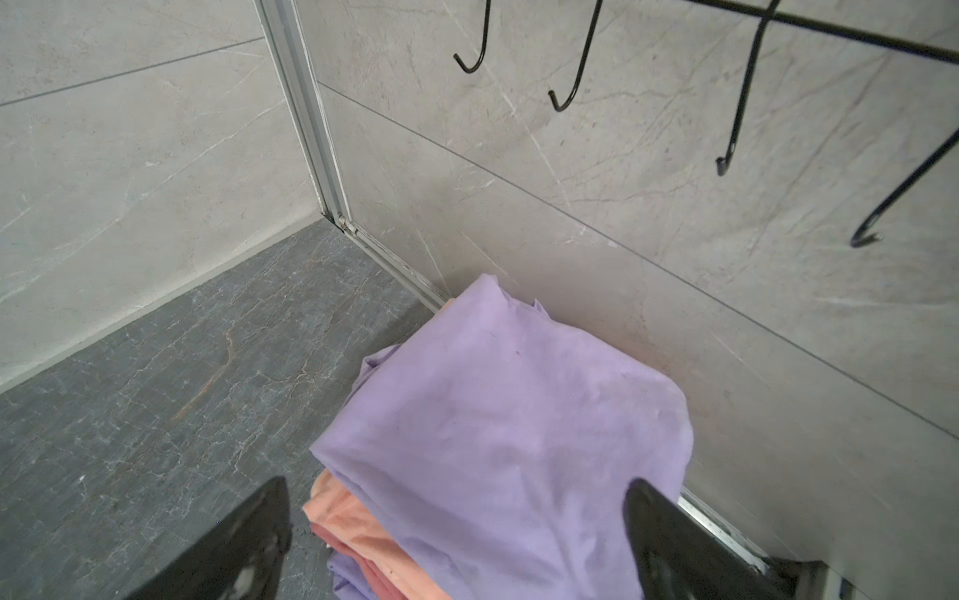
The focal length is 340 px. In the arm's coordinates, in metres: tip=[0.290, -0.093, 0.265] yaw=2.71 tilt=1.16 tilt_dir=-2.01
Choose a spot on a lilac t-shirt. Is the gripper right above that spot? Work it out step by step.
Lilac t-shirt: at (508, 416)
Where the gripper would land: (452, 549)
Error right in the picture ≈ 0.040 m
Error up in the picture ≈ 0.075 m
Picture right, in the arm's axes = (cos(yaw), sin(yaw)) = (cos(2.71), sin(2.71)) = (-0.908, 0.418)
Picture up, in the arm's axes = (-sin(yaw), cos(yaw)) = (-0.418, -0.908)
Move = error right * picture right + error up * picture up = 0.040 * (-0.908, 0.418) + 0.075 * (-0.418, -0.908) = (-0.068, -0.051) m
Target = tip + move = (0.290, -0.093) + (-0.068, -0.051) = (0.222, -0.144) m
Length of the move = sqrt((-0.068)^2 + (-0.051)^2) = 0.085 m
Lined up (within 0.02 m)? 0.085 >= 0.02, so no
